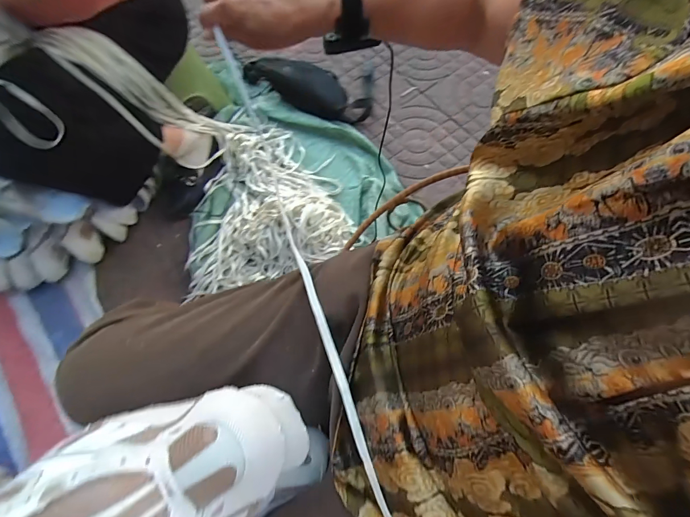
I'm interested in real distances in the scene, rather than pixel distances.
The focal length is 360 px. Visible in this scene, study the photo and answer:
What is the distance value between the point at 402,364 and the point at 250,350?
163 mm

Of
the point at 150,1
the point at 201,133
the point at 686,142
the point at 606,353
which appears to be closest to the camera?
the point at 686,142

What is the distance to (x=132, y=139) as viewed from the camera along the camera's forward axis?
2.491 feet

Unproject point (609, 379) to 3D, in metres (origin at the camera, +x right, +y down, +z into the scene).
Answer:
(0.125, 0.057, 0.169)

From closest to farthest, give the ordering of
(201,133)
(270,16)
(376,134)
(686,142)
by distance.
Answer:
(686,142), (270,16), (201,133), (376,134)

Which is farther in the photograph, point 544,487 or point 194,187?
point 194,187

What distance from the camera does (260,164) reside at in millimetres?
930

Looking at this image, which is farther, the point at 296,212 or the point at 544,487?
the point at 296,212

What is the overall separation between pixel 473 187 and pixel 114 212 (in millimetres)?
875

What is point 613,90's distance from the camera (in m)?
0.17

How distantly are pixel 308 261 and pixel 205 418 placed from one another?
1.672 ft

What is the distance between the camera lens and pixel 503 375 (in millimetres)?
187

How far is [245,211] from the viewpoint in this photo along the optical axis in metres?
0.86

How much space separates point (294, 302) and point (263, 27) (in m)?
0.30

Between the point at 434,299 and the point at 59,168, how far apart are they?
2.734ft

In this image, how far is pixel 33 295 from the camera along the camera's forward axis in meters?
0.81

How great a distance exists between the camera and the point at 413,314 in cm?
28.4

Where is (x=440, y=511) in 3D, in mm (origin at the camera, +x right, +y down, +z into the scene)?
(74, 196, 277)

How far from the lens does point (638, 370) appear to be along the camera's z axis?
0.16m

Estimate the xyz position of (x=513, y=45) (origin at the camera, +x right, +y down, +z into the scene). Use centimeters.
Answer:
(12.9, -16.4, 27.5)

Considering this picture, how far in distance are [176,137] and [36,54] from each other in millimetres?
263

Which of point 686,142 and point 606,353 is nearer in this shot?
point 686,142

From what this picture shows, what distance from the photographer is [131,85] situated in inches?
27.29
